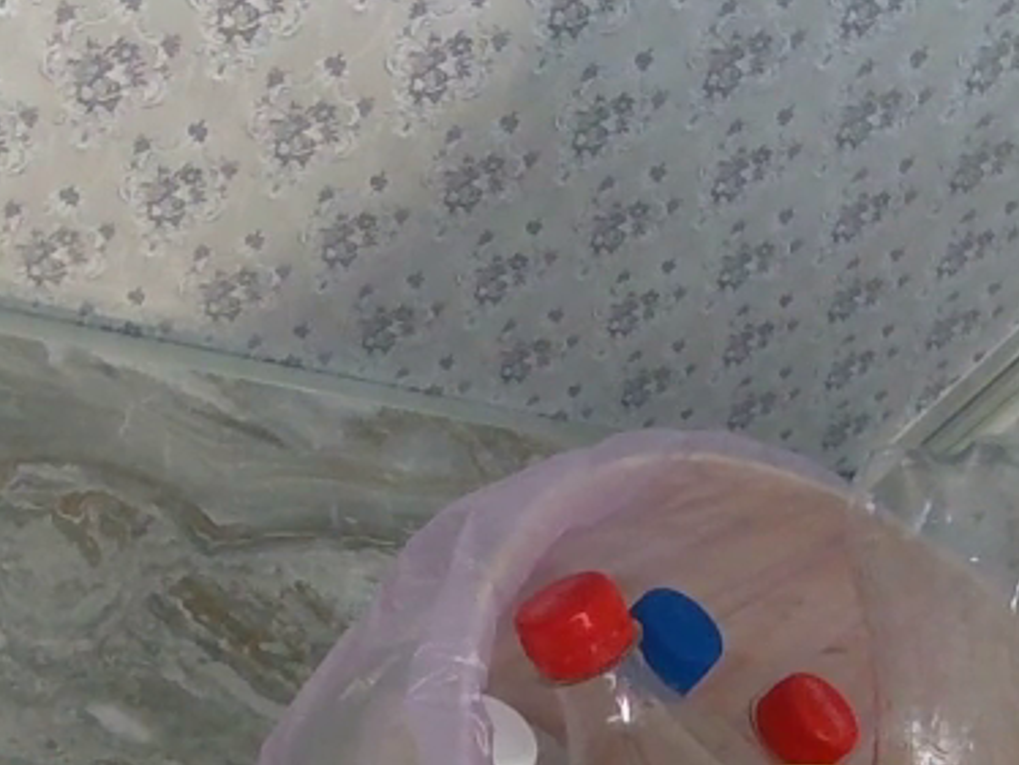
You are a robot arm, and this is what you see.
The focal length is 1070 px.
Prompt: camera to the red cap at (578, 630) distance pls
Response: approx. 28.1 centimeters

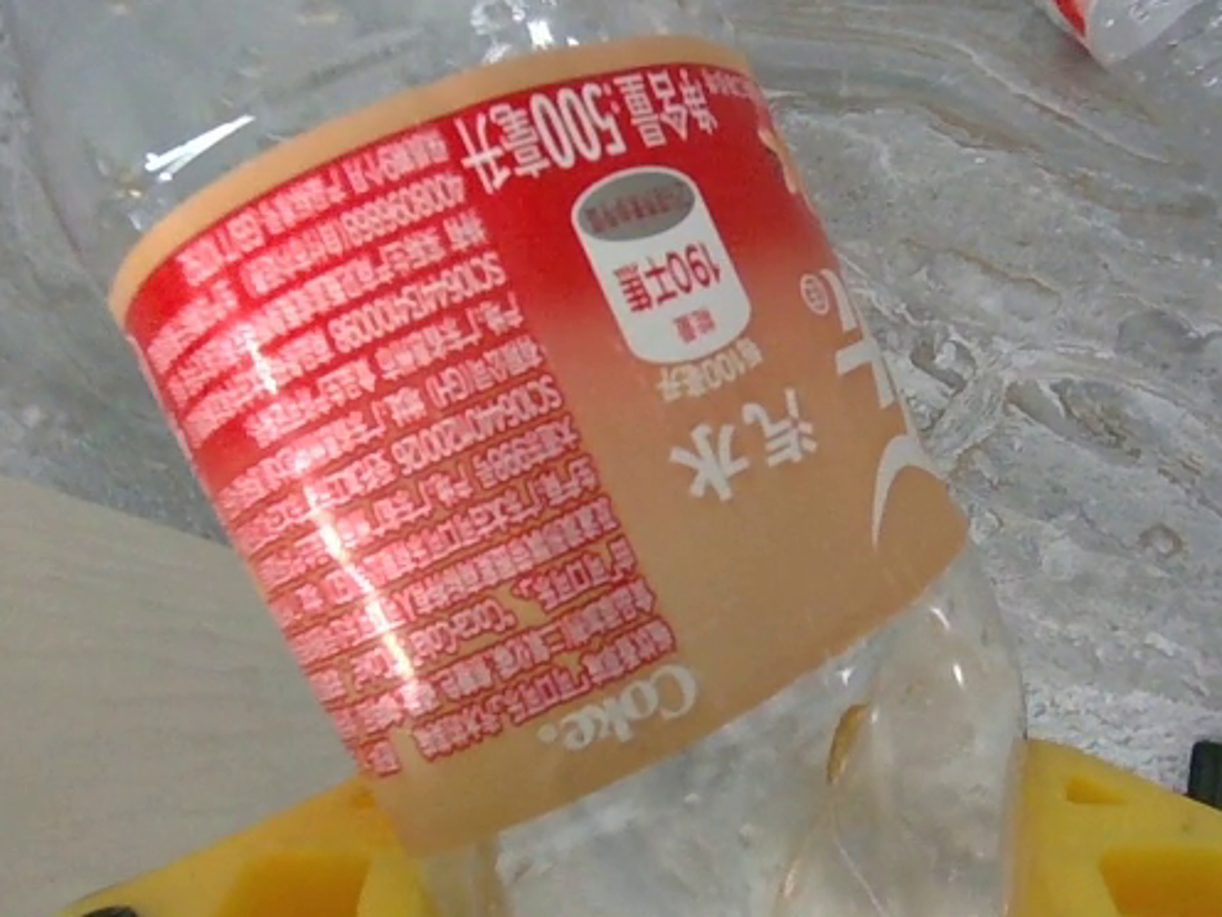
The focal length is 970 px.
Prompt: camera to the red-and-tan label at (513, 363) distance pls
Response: approx. 6.5 centimeters

